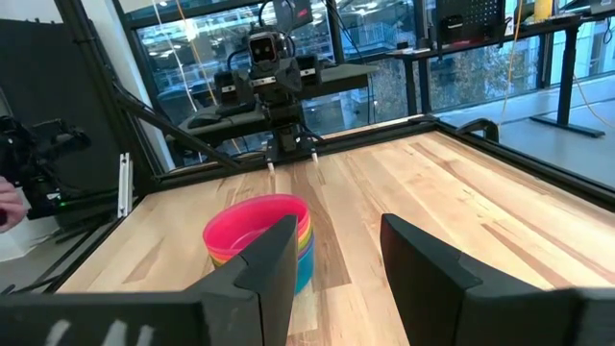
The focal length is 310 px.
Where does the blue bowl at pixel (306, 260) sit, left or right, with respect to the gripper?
left
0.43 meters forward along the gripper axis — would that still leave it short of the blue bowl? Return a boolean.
false
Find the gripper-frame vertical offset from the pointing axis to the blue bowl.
down by 0.149 meters
